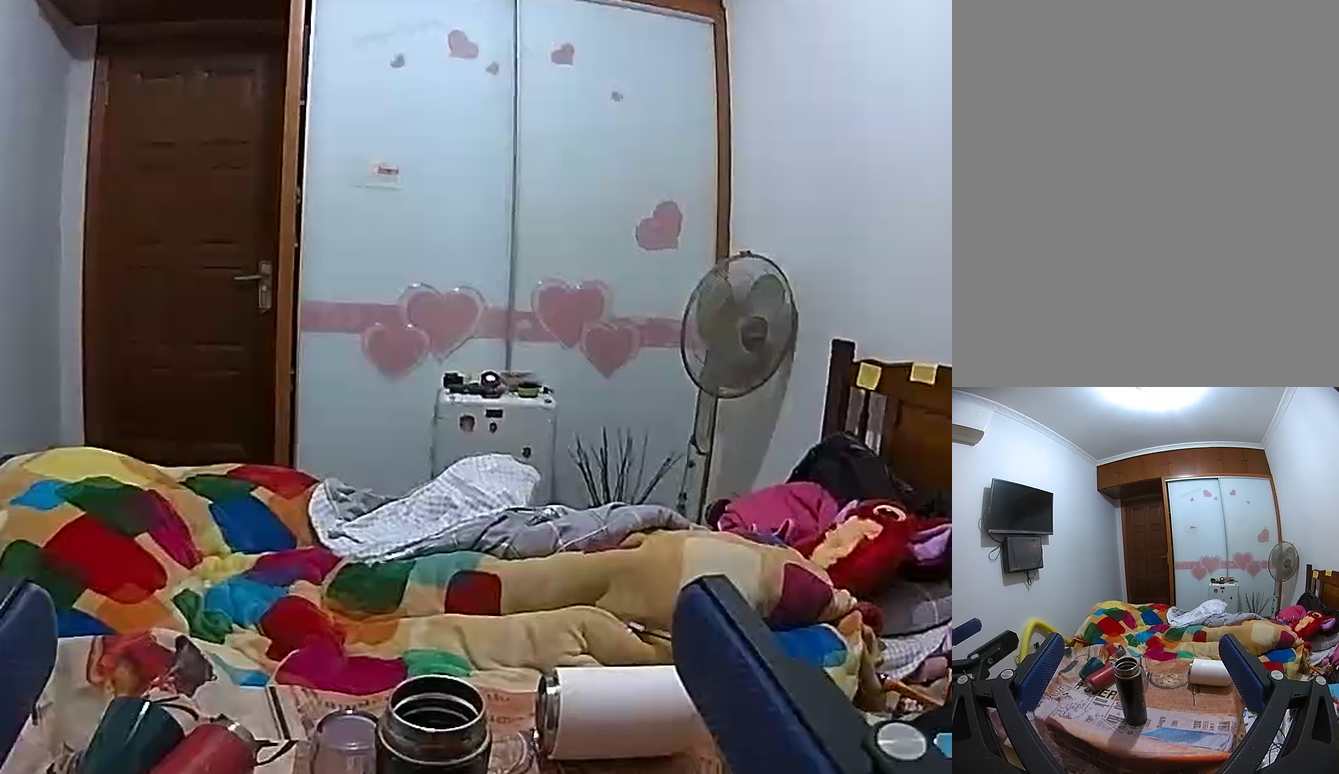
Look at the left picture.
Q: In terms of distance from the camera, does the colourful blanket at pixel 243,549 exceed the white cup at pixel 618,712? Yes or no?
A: Yes.
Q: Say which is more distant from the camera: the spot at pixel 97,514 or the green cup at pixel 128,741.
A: The spot at pixel 97,514.
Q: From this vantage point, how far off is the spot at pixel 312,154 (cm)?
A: Roughly 229 cm.
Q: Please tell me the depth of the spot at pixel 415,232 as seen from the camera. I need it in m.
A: Roughly 2.39 m.
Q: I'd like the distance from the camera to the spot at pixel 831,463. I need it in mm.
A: Roughly 1599 mm.
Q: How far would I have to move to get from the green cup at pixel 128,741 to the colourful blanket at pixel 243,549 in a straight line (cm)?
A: Roughly 72 cm.
